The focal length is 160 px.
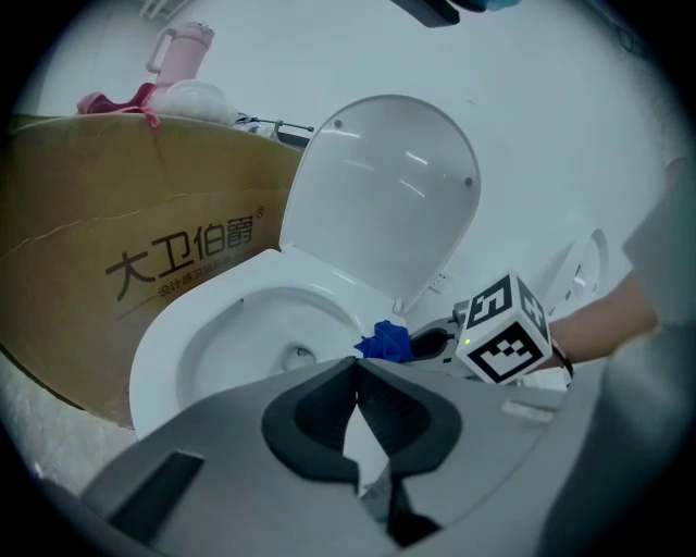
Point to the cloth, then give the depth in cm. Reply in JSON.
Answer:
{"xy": [383, 342], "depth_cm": 21.6}

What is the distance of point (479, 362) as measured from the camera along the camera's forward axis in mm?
112

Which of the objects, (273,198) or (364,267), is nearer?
(364,267)

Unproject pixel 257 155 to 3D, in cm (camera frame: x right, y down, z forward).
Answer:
(-20.9, -27.9, 29.3)

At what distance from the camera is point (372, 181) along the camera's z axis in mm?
293

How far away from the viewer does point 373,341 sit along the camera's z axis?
22.4 centimetres

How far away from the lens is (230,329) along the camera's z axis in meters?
0.276

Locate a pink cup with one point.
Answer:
(185,49)

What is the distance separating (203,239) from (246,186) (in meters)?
0.155

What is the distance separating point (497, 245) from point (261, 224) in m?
0.796

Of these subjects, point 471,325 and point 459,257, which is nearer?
point 471,325

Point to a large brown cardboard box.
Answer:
[109, 261]

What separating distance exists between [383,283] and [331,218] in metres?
0.185

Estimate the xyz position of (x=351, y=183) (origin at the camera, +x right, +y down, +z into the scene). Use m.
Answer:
(0.005, -0.190, 0.304)

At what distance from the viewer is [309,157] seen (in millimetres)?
300

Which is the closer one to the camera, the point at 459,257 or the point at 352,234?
the point at 352,234

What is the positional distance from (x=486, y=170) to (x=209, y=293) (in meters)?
0.795

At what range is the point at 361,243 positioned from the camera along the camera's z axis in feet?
1.134

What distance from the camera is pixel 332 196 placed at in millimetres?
323

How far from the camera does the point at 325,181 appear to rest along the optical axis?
0.314 m
